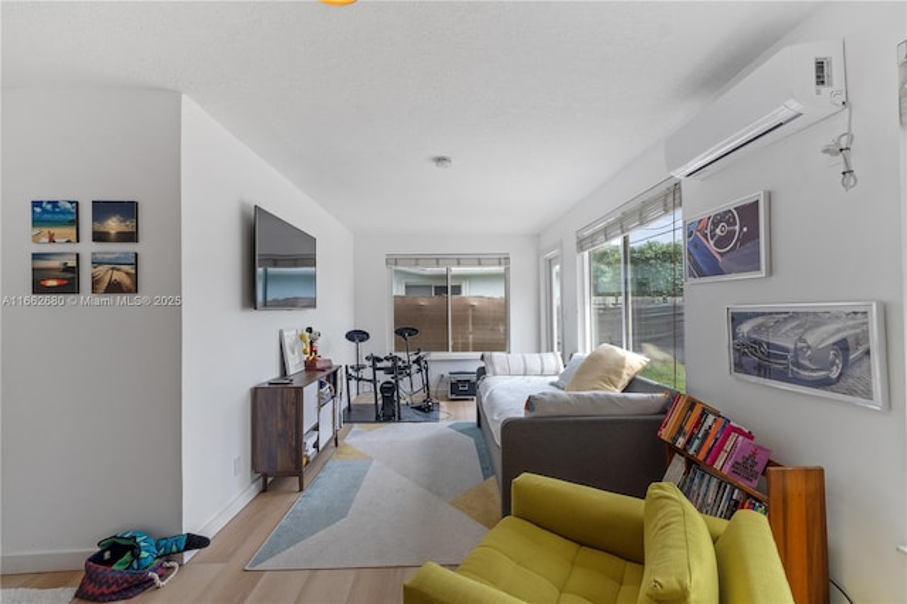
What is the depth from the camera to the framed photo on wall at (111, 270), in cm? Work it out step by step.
Opposite edges: (90, 272), (137, 272)
Real span across the line of sight: about 24.7 cm
Span in pixels = 137 - 90 = 47 px
Focal length: about 410 px
Distance from the camera = focal length * real span / span in pixels = 410 * 24.7 / 47 = 215.5 cm
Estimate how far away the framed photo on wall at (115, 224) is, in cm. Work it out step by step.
Opposite edges: (91, 221), (138, 221)
Real span across the line of sight: about 24.8 cm
Span in pixels = 138 - 91 = 47 px
Distance from the camera = focal length * real span / span in pixels = 410 * 24.8 / 47 = 216.3 cm
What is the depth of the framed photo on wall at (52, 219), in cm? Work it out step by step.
Opposite edges: (30, 221), (79, 221)
Real span across the line of sight: about 25.5 cm
Span in pixels = 79 - 30 = 49 px
Distance from the camera = focal length * real span / span in pixels = 410 * 25.5 / 49 = 213.4 cm
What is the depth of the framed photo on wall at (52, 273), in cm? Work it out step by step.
Opposite edges: (31, 273), (79, 273)
Real span across the line of sight: about 25.1 cm
Span in pixels = 79 - 31 = 48 px
Distance from the camera = focal length * real span / span in pixels = 410 * 25.1 / 48 = 214.4 cm
